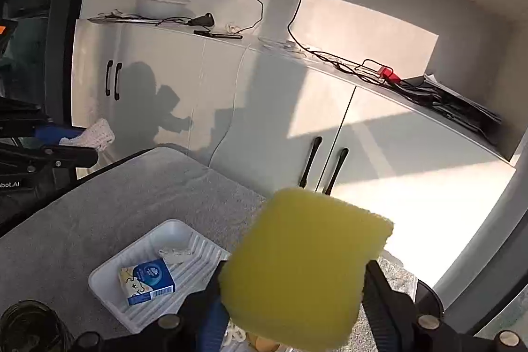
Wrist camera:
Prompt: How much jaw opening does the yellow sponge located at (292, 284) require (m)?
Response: 0.049 m.

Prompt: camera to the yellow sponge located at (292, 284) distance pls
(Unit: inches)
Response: 3.9 in.

